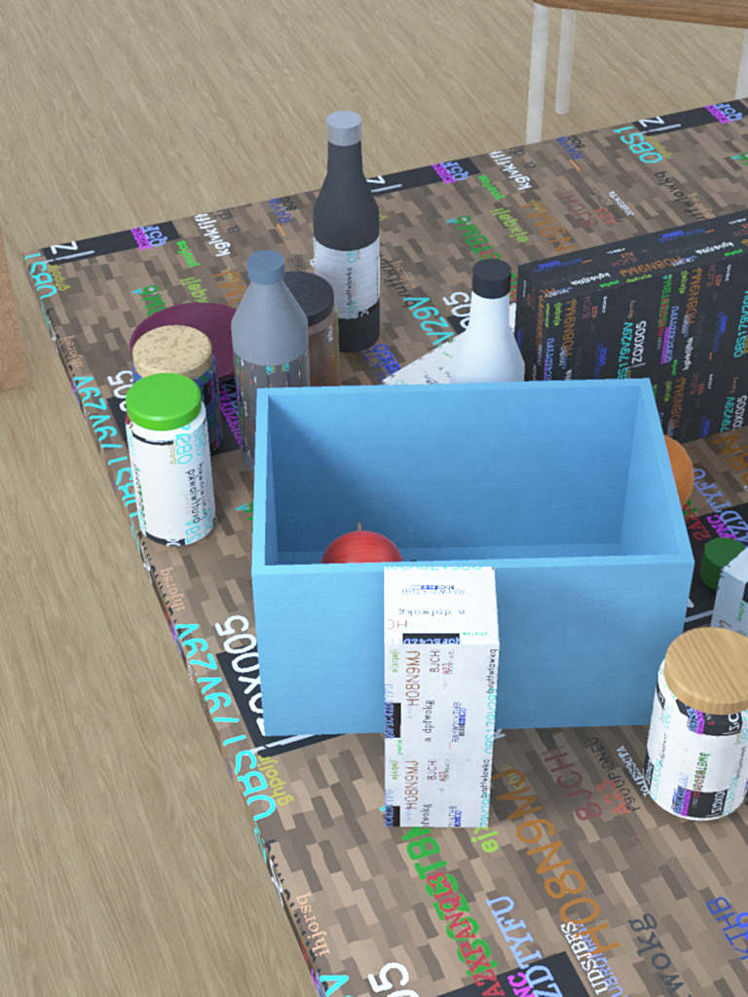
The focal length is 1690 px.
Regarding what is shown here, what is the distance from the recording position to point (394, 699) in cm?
109.9

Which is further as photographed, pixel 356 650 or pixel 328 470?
pixel 328 470

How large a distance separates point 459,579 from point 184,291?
0.668m

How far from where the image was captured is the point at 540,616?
1.176 meters

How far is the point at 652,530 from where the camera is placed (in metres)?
1.253

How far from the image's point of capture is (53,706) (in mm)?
2404

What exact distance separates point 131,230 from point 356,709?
0.712m

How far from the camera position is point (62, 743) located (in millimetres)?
2354

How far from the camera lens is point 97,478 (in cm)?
276.1

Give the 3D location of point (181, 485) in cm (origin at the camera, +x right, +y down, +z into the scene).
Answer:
(-15.4, -1.1, 135.2)

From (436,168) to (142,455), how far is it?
646 millimetres

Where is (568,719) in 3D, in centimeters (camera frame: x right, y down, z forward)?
(14.4, 16.4, 125.2)

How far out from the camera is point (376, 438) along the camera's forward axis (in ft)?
4.308

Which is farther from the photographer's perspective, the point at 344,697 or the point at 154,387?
the point at 154,387

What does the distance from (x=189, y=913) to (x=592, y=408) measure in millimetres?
1115

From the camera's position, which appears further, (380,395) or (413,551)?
(413,551)

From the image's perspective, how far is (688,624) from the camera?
4.377 ft
